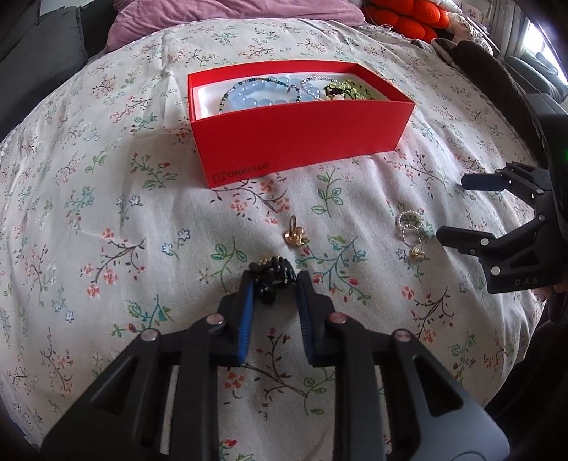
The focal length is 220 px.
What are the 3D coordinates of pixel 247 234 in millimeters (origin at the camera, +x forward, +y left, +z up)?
(136, 17, -7)

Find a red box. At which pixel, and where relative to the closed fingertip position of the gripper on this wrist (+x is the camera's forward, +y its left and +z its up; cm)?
(302, 141), offset (1.3, -1.9, 9.1)

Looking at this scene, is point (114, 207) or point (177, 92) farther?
point (177, 92)

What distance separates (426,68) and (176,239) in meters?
0.590

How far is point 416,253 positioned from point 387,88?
0.152 metres

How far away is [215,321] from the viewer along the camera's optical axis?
76 mm

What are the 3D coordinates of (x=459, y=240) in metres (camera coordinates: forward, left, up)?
(0.119, -0.138, -0.013)

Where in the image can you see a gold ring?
(294, 235)

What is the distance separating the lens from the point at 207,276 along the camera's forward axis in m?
0.122

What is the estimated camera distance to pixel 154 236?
0.129m

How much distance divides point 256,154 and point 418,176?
0.151 m

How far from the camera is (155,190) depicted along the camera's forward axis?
0.144 m

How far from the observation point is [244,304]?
8.9 centimetres

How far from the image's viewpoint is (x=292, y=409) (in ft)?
0.276

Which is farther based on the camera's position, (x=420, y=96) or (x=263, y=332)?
(x=420, y=96)

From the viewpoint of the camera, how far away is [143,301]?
0.109 metres

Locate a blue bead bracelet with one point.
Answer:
(256, 94)

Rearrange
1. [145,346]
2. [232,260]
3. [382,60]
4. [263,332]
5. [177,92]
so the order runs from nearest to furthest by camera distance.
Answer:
[145,346], [263,332], [232,260], [177,92], [382,60]

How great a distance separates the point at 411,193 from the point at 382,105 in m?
0.077

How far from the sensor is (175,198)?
0.143 metres
